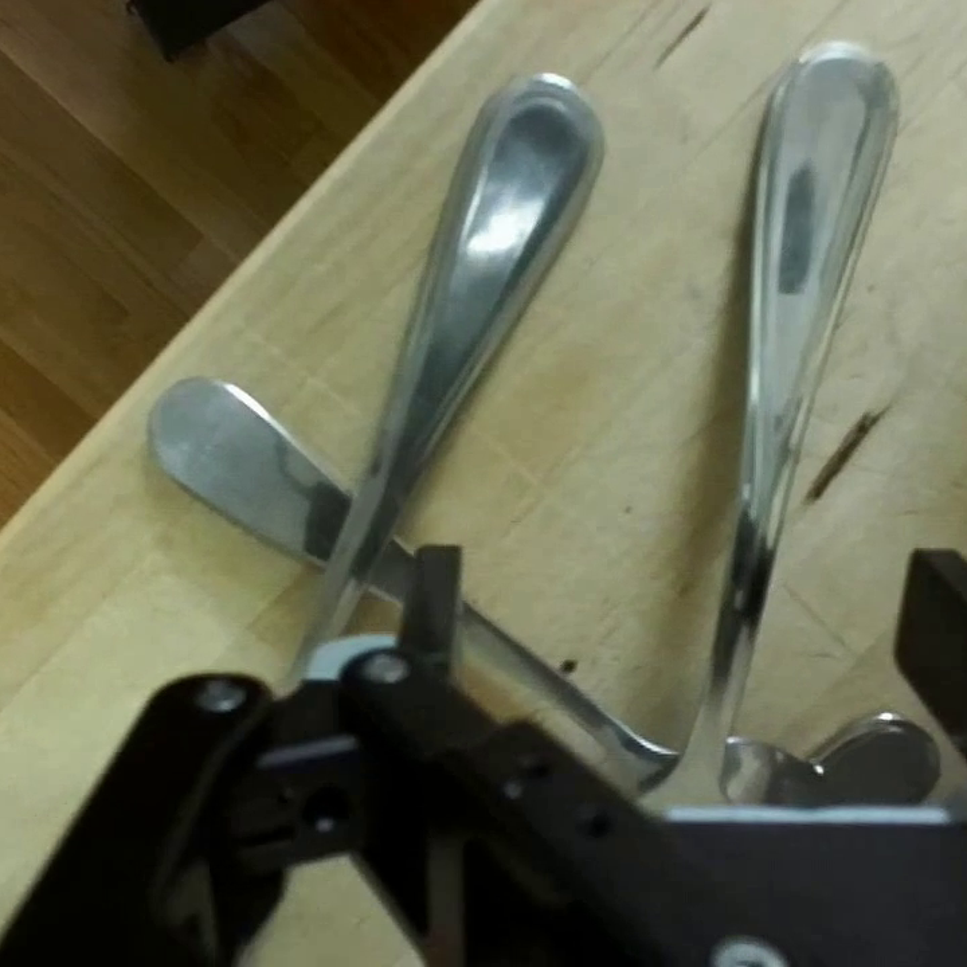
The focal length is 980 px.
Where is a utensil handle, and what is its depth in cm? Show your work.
Position in the image: (533, 149)
Edges: (325, 640), (565, 80)
Apparent span = √((565 − 325)² + (640 − 80)²) = 609 px
True span ≈ 11.0 cm
Distance from the camera = focal length × true span / apparent span = 980 × 11.0 / 609 = 17.7 cm
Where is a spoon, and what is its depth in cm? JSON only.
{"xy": [228, 454], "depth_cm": 17.7}
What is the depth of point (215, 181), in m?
1.022
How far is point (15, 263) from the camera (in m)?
1.031
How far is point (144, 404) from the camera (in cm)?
17.7
